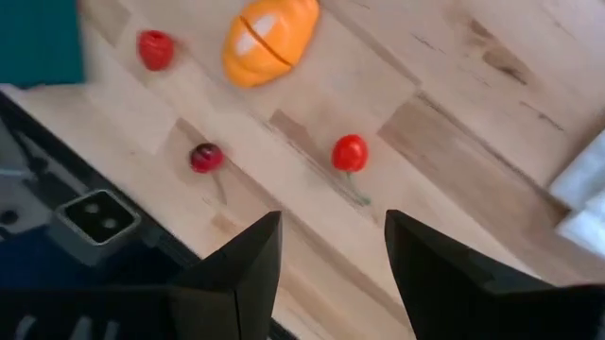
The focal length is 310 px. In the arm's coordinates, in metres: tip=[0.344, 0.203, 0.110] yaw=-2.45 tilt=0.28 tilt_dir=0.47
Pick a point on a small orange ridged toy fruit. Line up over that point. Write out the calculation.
Small orange ridged toy fruit: at (274, 25)
Where the gripper would land: (365, 158)
Error right in the picture ≈ -0.054 m
Error up in the picture ≈ 0.078 m
Picture right, in the arm's axes = (cos(yaw), sin(yaw)) = (cos(-2.45), sin(-2.45)) = (-0.770, -0.638)
Picture up, in the arm's axes = (-sin(yaw), cos(yaw)) = (0.638, -0.770)
Move = error right × picture right + error up × picture up = -0.054 × (-0.770, -0.638) + 0.078 × (0.638, -0.770) = (0.091, -0.026) m
Target = tip + move = (0.344, 0.203) + (0.091, -0.026) = (0.435, 0.177) m
Length of the move = √(0.091² + (-0.026)²) = 0.095 m
Lined up before moving (within 0.02 m)? 0.095 ≥ 0.02, so no
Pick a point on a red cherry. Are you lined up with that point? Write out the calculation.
Red cherry: at (156, 43)
Where the gripper would land: (365, 158)
Error right in the picture ≈ -0.142 m
Error up in the picture ≈ 0.071 m
Picture right, in the arm's axes = (cos(yaw), sin(yaw)) = (cos(-2.45), sin(-2.45)) = (-0.770, -0.638)
Picture up, in the arm's axes = (-sin(yaw), cos(yaw)) = (0.638, -0.770)
Move = error right × picture right + error up × picture up = -0.142 × (-0.770, -0.638) + 0.071 × (0.638, -0.770) = (0.155, 0.036) m
Target = tip + move = (0.344, 0.203) + (0.155, 0.036) = (0.499, 0.239) m
Length of the move = √(0.155² + 0.036²) = 0.159 m
Lined up (within 0.02 m)? 0.159 ≥ 0.02, so no
